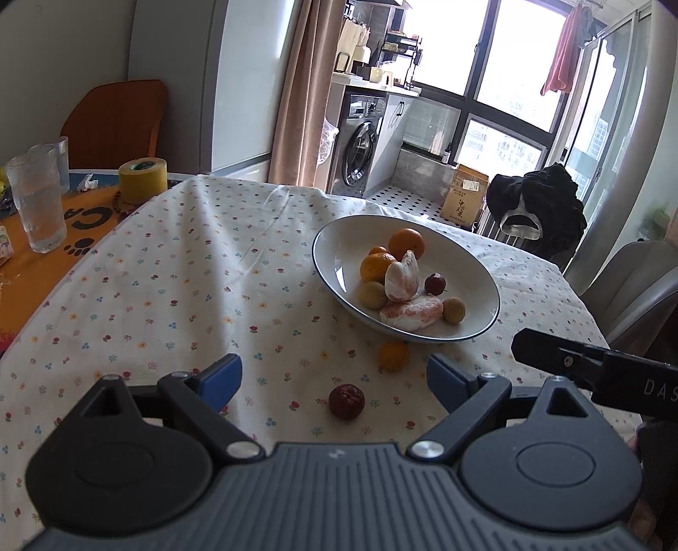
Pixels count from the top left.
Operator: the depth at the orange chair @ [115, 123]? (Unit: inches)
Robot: It's 29.7 in away.
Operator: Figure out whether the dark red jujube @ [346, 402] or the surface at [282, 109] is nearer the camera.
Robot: It looks like the dark red jujube @ [346, 402] is nearer.
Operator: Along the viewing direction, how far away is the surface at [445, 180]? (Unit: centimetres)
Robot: The surface at [445, 180] sits about 259.3 cm away.
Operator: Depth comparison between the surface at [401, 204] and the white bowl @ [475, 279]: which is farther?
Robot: The surface at [401, 204] is more distant.
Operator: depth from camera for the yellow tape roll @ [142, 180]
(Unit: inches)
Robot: Maybe 14.9 in.
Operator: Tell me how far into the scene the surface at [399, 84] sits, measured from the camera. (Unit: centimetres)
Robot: Roughly 217.9 cm.
